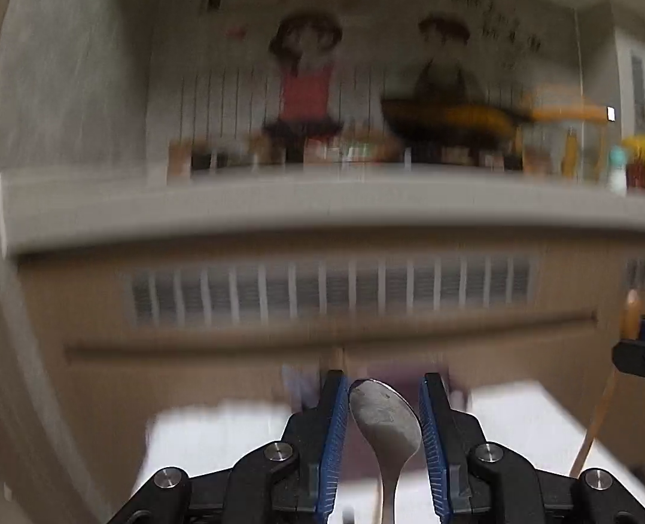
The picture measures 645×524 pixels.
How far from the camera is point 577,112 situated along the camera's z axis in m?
0.550

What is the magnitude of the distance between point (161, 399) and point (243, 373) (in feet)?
0.473

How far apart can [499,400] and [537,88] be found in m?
0.988

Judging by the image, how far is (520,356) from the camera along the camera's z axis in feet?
1.658

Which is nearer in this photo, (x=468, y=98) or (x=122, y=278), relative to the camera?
(x=122, y=278)

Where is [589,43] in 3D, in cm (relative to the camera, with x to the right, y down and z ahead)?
(85.6, -77.2, 83.5)

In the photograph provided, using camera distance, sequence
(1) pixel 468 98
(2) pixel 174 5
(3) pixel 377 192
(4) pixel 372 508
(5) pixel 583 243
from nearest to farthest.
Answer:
(4) pixel 372 508 < (3) pixel 377 192 < (5) pixel 583 243 < (1) pixel 468 98 < (2) pixel 174 5

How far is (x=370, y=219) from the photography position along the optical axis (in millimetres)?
445

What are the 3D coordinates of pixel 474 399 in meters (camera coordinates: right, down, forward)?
(0.226, 0.210, 0.495)

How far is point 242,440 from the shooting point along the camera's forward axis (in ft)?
1.444

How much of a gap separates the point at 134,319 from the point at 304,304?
0.239m

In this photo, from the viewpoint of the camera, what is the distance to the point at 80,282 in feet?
1.449

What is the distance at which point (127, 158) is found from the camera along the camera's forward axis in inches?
32.71

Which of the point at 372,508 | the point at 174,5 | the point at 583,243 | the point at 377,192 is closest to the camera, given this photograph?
the point at 372,508

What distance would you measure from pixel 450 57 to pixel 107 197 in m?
0.965

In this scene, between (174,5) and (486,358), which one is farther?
(174,5)

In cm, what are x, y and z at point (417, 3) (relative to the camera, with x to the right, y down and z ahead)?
(24.3, -77.4, 86.8)

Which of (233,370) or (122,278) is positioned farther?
(233,370)

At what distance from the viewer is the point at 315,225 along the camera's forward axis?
0.444m

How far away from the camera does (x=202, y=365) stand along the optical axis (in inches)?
18.98

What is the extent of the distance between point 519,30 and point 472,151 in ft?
2.193

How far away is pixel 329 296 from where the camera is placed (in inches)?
18.31

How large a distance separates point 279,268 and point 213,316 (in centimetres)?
10.8
